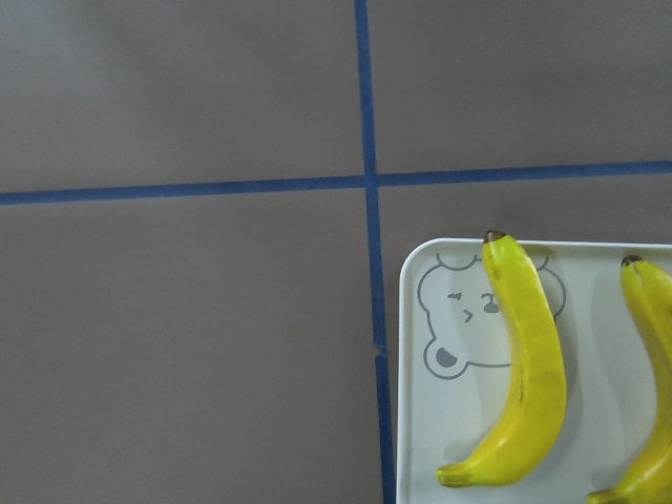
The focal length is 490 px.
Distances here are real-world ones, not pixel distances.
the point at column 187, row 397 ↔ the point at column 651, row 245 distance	379 mm.
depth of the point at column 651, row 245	370 mm.
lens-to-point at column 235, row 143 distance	394 mm.
